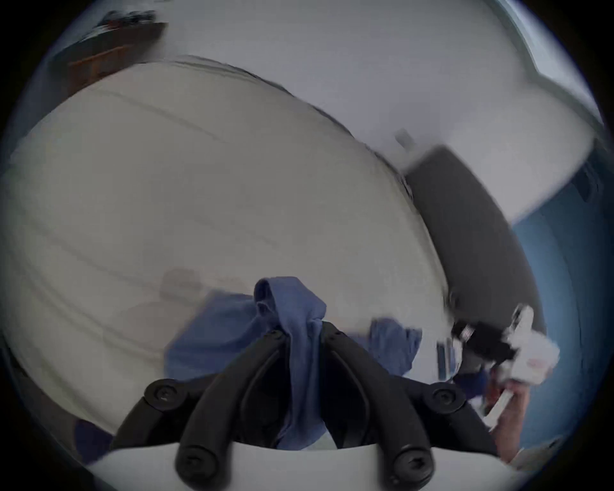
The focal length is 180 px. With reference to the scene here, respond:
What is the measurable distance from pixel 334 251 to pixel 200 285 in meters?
0.29

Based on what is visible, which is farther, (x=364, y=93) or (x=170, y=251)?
(x=364, y=93)

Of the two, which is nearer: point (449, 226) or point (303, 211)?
point (303, 211)

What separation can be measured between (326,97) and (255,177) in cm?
101.3

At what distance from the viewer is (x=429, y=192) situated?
1.04 meters

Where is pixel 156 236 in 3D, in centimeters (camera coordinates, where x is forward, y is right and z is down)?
(19.6, -21.0, -1.4)

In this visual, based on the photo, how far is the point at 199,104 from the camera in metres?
0.36

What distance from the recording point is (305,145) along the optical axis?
1.979ft

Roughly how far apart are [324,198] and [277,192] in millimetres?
165

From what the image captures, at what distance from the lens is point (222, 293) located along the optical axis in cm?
22.6

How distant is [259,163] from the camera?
0.40 metres

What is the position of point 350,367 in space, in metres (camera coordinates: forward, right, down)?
(0.063, 0.018, 0.050)

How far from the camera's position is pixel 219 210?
0.28 metres

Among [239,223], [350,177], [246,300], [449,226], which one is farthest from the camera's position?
[449,226]

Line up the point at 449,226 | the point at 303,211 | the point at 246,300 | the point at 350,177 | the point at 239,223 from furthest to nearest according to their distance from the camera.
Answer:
1. the point at 449,226
2. the point at 350,177
3. the point at 303,211
4. the point at 239,223
5. the point at 246,300

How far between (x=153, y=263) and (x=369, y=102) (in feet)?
4.51

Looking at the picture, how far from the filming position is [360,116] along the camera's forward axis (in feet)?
3.34

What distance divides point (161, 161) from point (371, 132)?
4.389ft

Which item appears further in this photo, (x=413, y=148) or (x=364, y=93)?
(x=413, y=148)

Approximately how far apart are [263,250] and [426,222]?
1.12 m

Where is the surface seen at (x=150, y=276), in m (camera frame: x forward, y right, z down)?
(0.172, -0.198, 0.038)

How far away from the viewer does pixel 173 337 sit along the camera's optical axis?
160 mm

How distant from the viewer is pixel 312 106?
3.222 ft
